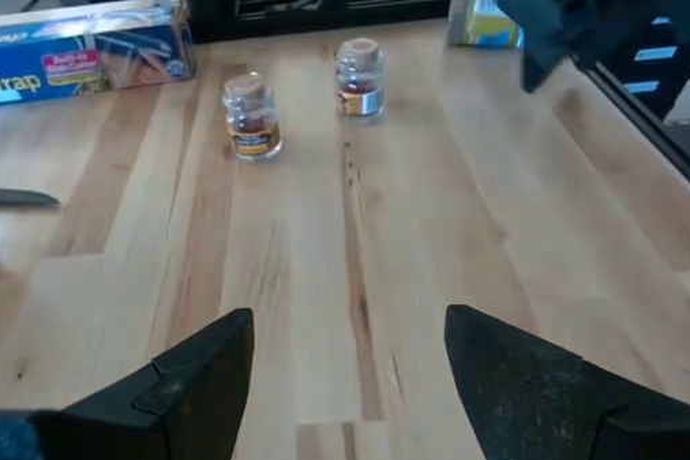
### How far away from the fingertips is the blue box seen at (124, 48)?
Roughly 43.1 cm.

### Looking at the image, how far left or right of the fingertips is the tipped-over spice jar seen at (248, 97)?
5.1 cm left.

### The tipped-over spice jar seen at (248, 97): how far in front of the fingers, along the direction the hand points?
Roughly 24.2 cm.

